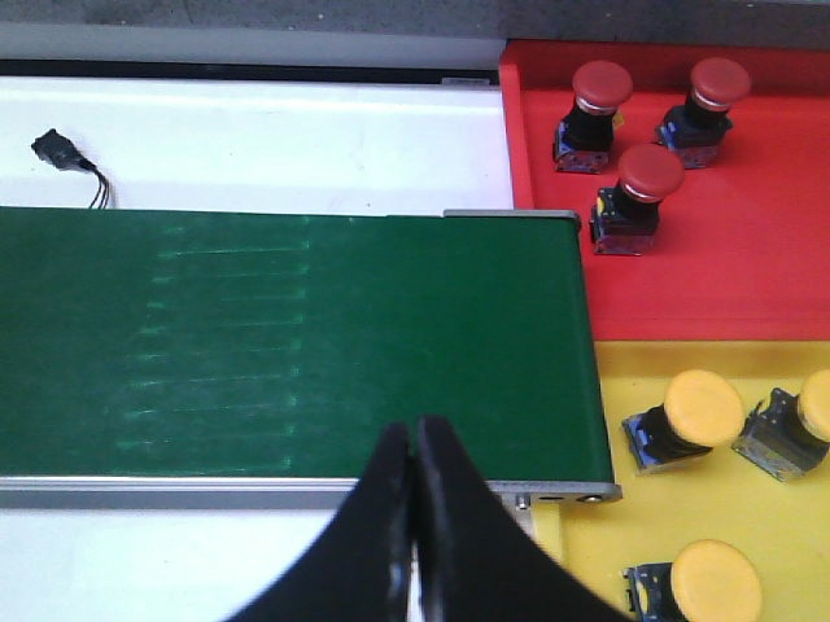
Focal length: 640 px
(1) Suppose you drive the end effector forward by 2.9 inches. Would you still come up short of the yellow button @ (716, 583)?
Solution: Yes
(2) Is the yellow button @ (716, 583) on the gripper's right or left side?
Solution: Right
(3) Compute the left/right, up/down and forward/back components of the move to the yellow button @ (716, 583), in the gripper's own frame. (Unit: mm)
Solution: Right: 124 millimetres / down: 137 millimetres / forward: 114 millimetres
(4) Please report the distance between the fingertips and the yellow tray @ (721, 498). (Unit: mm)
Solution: 308 millimetres
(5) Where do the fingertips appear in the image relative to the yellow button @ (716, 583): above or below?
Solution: Above
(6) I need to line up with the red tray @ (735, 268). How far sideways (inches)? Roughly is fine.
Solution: Right: 8 inches
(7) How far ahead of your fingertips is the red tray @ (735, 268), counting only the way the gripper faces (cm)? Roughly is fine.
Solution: 31 centimetres
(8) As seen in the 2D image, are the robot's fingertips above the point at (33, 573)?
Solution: Yes
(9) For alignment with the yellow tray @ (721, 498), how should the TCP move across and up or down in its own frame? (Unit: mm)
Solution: Right: 169 millimetres / down: 161 millimetres
